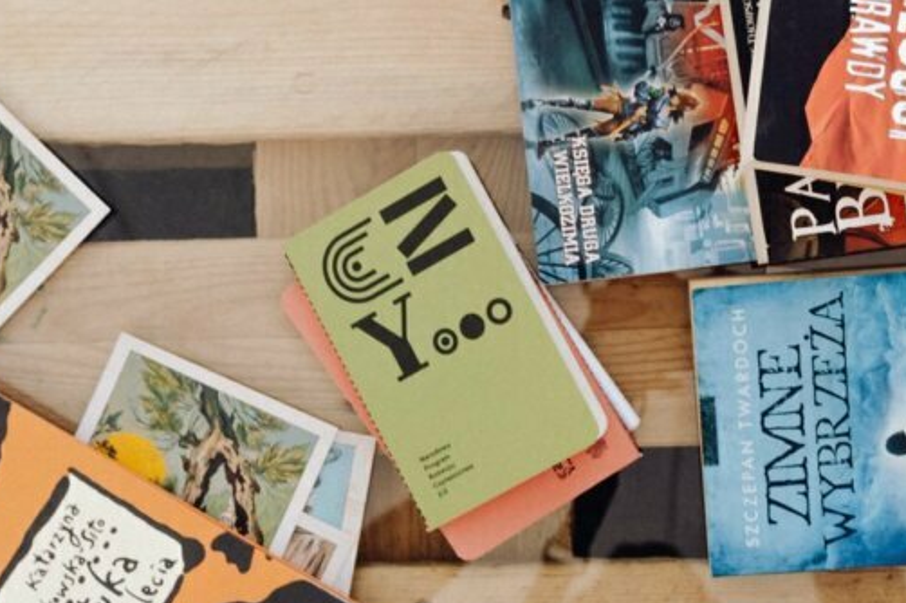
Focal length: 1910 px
The green book cover @ (444, 340) measures 3.6 inches across.
To fit around the orange book cover @ (518, 497), the fingers should spread 4.4 inches.
distance from the orange book cover @ (518, 497) to the white postcard @ (208, 441) is roughly 5.6 inches
